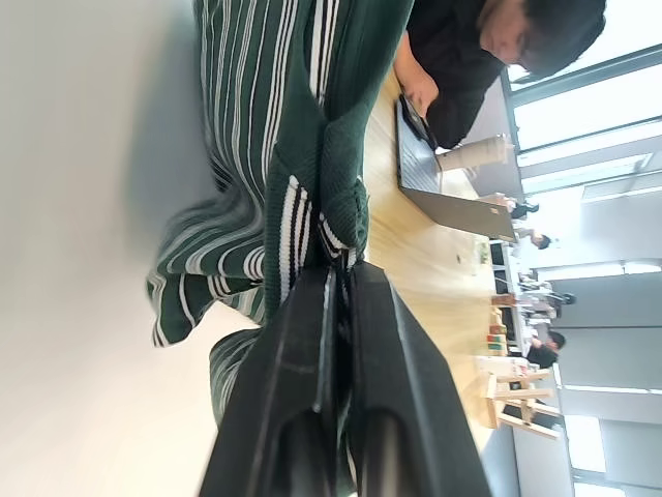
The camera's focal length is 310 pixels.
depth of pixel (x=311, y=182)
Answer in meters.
Roughly 0.082 meters from the viewpoint.
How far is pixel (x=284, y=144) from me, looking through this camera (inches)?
Maybe 3.3 inches.
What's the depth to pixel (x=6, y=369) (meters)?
Looks like 0.165 meters.
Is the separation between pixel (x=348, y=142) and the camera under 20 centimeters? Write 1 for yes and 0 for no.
1
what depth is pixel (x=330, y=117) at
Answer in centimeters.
Estimated at 8.4 centimeters.
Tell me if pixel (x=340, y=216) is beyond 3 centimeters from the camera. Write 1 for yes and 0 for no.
1
